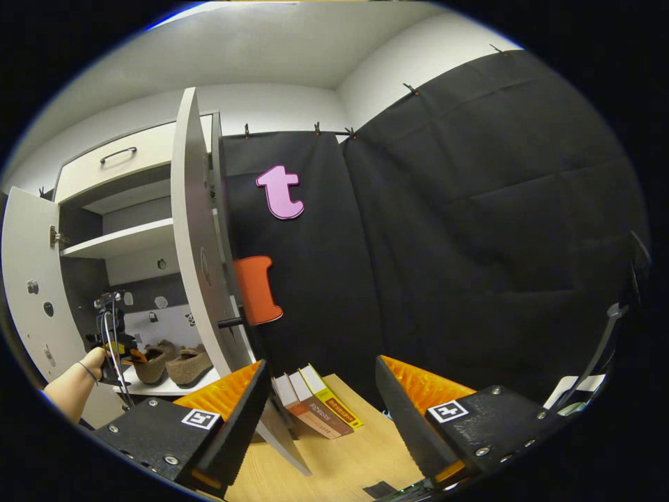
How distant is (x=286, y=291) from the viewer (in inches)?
32.60

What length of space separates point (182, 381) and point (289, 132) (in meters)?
1.266

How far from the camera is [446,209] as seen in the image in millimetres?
732

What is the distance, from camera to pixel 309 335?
0.833m

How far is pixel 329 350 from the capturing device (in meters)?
0.857

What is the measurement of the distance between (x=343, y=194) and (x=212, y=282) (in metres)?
0.885

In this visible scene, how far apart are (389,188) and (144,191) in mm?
983

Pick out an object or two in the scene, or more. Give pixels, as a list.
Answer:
- light wood-grain desk (350, 453)

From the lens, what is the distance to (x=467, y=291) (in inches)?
26.55

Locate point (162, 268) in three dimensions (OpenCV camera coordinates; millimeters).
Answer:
(-563, 63, 569)

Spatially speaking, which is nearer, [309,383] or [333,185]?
[309,383]

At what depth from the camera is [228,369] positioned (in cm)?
17.5

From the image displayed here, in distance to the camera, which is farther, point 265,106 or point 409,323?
point 265,106

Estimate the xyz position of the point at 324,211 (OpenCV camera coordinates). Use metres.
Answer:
(-0.043, -0.200, 0.974)

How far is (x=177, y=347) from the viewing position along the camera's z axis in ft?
1.809

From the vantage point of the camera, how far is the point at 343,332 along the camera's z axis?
2.933 ft

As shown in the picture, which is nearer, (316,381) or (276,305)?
(316,381)

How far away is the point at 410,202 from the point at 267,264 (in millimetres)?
650
